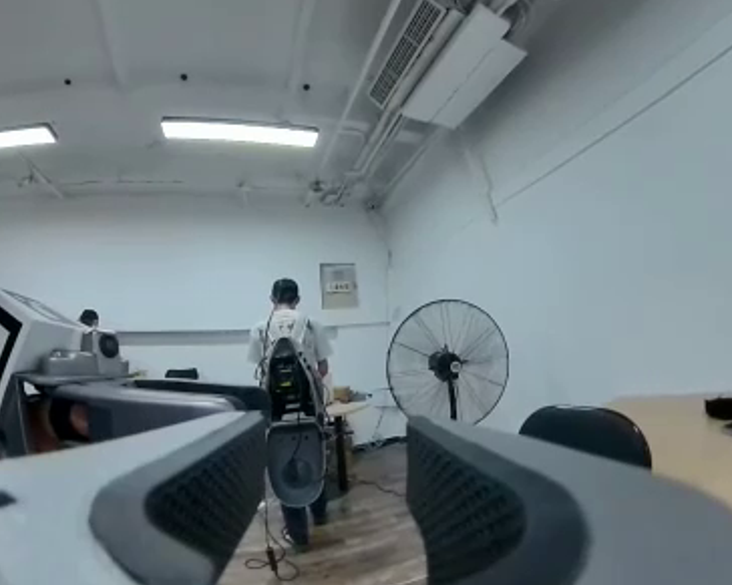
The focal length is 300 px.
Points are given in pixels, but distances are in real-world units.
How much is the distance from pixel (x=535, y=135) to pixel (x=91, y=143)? About 4.18 metres.
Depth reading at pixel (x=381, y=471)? About 2.77 metres.
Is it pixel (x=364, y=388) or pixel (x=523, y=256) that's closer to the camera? Pixel (x=523, y=256).
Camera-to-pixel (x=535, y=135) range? About 1.89 metres.
